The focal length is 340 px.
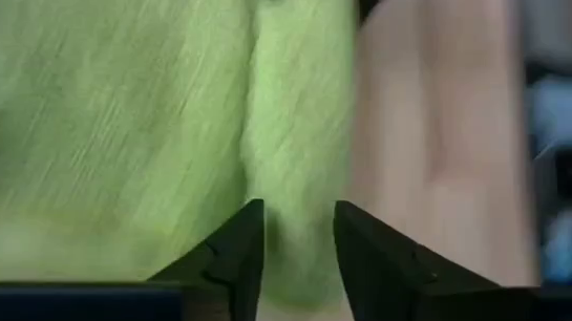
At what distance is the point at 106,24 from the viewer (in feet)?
0.354

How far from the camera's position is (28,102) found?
0.317ft

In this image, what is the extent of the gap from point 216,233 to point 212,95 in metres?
0.057

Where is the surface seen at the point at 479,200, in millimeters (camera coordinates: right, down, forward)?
(116, 24, 207)

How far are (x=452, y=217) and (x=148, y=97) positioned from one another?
0.556 ft

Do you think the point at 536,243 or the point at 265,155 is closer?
the point at 265,155

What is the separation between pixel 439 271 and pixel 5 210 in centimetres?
11.1

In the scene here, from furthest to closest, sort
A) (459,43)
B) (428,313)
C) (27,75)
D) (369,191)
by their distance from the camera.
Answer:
(459,43), (369,191), (27,75), (428,313)

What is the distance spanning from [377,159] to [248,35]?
8.6cm

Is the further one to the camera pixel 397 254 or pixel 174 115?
pixel 174 115

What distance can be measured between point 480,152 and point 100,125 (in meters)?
0.209

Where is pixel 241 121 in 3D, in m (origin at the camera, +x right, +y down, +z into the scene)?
(-0.016, -0.014, 0.121)

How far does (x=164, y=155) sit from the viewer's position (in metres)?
0.111

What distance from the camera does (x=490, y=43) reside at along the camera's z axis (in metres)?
0.235

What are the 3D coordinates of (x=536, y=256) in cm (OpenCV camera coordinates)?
(16.9, 6.5, 23.4)

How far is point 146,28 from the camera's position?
113 millimetres

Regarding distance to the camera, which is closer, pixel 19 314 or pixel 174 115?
pixel 19 314

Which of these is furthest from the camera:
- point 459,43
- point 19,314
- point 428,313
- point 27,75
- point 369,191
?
point 459,43

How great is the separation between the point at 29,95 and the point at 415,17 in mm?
191

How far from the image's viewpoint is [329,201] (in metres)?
0.113

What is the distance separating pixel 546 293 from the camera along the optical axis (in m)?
0.037

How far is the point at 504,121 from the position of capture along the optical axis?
23.2 cm

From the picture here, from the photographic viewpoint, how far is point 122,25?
0.360 ft
